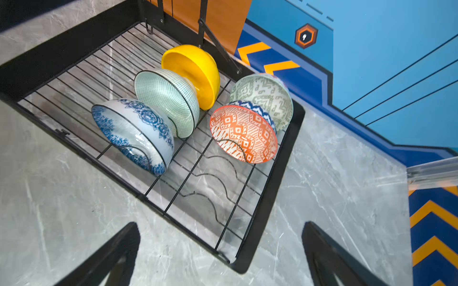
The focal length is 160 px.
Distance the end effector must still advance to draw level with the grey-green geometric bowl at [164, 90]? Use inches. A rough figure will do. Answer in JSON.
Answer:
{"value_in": 9}
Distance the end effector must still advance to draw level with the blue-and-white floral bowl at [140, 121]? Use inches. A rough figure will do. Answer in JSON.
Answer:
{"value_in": 4}
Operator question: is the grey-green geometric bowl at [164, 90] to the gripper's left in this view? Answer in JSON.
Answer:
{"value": true}
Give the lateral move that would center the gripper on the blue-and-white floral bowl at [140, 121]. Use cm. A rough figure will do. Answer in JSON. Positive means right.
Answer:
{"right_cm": -9}
